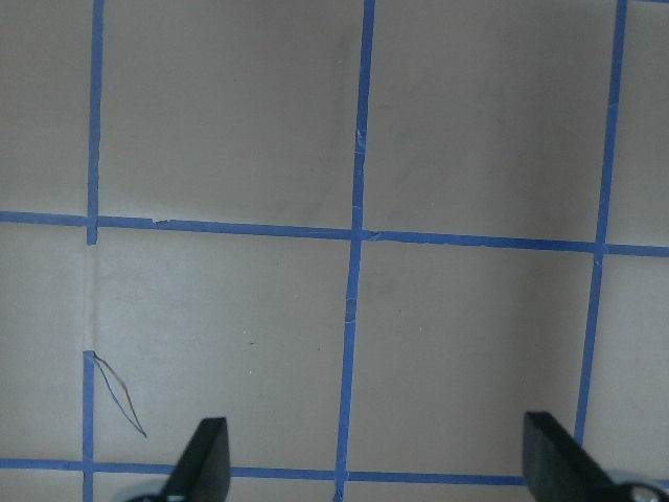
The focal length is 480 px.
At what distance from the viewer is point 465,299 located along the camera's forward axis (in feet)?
1.537

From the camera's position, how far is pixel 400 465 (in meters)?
0.481

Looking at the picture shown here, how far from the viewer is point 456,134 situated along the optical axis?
0.454 m

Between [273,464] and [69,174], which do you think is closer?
[69,174]

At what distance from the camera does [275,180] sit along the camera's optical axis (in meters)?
0.450

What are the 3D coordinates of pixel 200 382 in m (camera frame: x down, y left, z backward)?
(0.129, 0.135, -0.464)

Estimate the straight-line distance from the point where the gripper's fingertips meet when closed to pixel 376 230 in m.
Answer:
0.309

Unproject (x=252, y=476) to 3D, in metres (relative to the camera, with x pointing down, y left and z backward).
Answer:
(0.225, 0.087, -0.475)

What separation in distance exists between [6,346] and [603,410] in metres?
0.584

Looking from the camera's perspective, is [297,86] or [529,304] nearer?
[297,86]

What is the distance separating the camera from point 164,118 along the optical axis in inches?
17.33

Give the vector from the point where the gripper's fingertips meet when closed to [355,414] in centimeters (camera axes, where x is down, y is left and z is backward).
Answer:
(10.4, -0.4, -31.4)

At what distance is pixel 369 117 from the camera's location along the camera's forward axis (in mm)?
449

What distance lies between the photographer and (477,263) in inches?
18.33

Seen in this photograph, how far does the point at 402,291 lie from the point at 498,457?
0.196 m

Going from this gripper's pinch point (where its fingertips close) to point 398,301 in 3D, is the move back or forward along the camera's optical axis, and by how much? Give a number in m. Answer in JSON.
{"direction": "forward", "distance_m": 0.306}

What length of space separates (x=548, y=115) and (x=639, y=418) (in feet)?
1.046

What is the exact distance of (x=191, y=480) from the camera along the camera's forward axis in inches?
4.36

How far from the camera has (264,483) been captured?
47.7 cm

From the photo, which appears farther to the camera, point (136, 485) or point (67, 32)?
point (136, 485)

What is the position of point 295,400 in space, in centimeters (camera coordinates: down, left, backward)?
(14.8, 4.4, -47.0)

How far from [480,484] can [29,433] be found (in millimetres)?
444

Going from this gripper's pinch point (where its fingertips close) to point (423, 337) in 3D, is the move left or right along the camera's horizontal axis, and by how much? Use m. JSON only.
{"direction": "right", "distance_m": 0.070}

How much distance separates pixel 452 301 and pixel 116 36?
394mm

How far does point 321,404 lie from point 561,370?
0.241m
